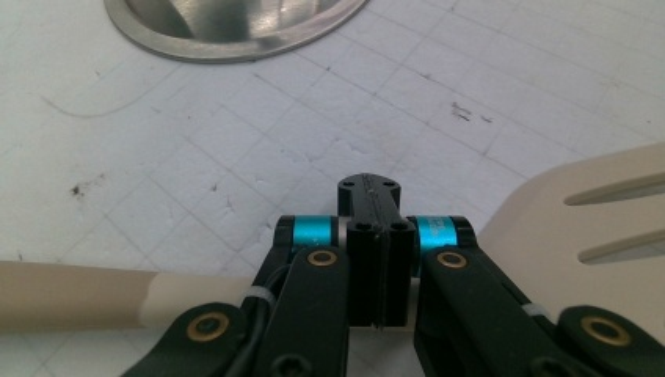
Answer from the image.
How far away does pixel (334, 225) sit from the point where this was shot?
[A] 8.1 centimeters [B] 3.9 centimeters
[A] 8.1 centimeters

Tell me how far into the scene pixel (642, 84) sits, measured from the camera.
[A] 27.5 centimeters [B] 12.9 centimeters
[B] 12.9 centimeters

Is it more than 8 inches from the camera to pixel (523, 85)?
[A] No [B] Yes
[A] No

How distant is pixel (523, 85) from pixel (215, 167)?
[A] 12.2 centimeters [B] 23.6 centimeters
[A] 12.2 centimeters

